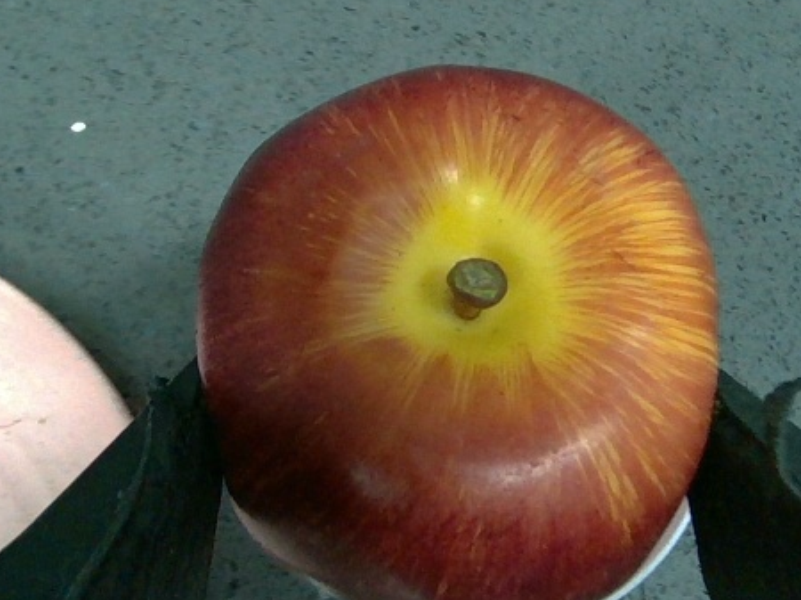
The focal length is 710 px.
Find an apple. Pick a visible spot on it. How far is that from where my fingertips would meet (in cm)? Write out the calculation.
Where the fingertips would meet: at (448, 379), depth ≈ 10.2 cm
Apple: at (458, 333), depth ≈ 8.1 cm
Ahead = object depth - fingertip depth = 8.1 - 10.2 = -2.1 cm
Right of the fingertips ≈ -0.1 cm
Down from the fingertips ≈ -0.9 cm
Straight-line distance = sqrt(ahead^2 + right^2 + down^2) = sqrt((-2.1)^2 + (-0.1)^2 + (-0.9)^2) = 2.3 cm
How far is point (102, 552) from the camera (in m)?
0.064
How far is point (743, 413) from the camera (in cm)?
8.4
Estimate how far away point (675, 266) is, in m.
0.085
